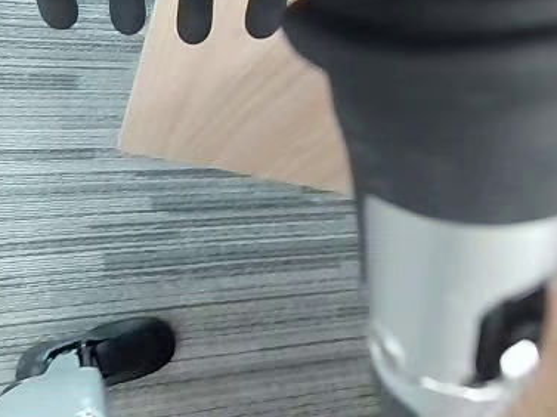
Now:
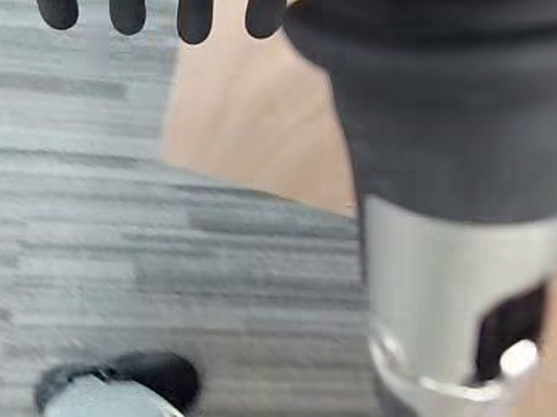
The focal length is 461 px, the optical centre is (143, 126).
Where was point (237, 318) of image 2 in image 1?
[204, 292]
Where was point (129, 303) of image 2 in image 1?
[100, 292]
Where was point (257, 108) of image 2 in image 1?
[215, 89]
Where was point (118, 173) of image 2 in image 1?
[77, 165]
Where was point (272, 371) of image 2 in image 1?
[241, 337]
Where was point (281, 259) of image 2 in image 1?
[240, 231]
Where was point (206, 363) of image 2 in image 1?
[179, 338]
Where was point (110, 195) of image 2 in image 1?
[70, 188]
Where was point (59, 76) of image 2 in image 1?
[5, 71]
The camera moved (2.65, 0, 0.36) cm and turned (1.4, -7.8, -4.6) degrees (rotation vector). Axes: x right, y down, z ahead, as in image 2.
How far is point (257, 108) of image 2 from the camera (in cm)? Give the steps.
In image 1: (215, 89)
Lens distortion: small
Corrected for the turn = (215, 89) rotated by (-1.4, 7.8, 4.6) degrees = (283, 108)
Shift in x = 283 - 257 = 26 px
Pixels from centre = 283 - 143 = 140 px
Depth = (focal length * move right - pixels from centre * move ahead) / shift = (461 * 2.65 - 140 * 0.36) / 26 = (1221.65 - 50.4) / 26 = 1171.25 / 26 = 45.0 cm
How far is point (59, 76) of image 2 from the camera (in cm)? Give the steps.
In image 1: (5, 71)
Lens distortion: small
Corrected for the turn = (5, 71) rotated by (-1.4, 7.8, 4.6) degrees = (76, 76)
Shift in x = 76 - 59 = 17 px
Pixels from centre = 76 - 143 = -67 px
Depth = (focal length * move right - pixels from centre * move ahead) / shift = (461 * 2.65 - (-67) * 0.36) / 17 = (1221.65 - (-24.12)) / 17 = 1245.77 / 17 = 73.3 cm
